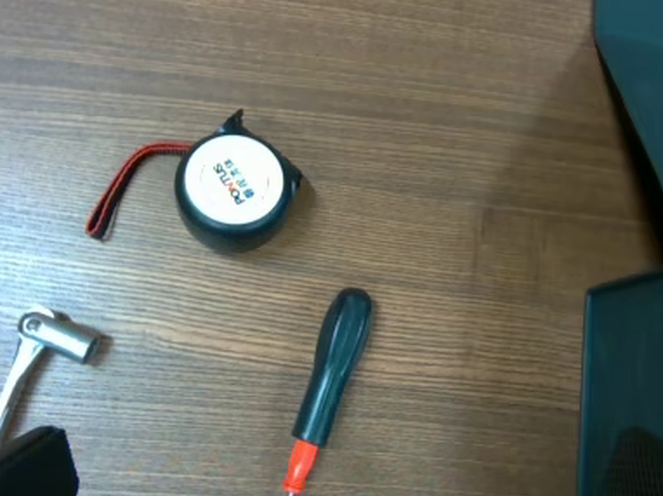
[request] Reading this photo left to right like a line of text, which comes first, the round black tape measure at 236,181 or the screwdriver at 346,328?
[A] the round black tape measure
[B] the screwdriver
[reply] A
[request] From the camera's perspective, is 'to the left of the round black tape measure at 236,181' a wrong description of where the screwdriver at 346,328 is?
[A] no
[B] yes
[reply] B
